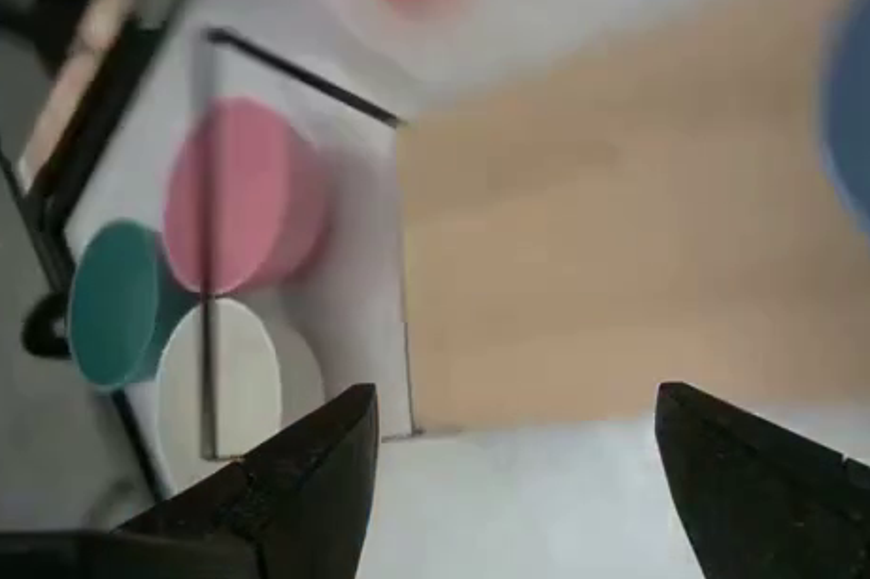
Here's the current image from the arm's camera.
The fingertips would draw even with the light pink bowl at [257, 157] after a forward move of 398 mm.
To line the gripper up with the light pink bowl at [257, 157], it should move 174 mm to the left and 2 mm up.
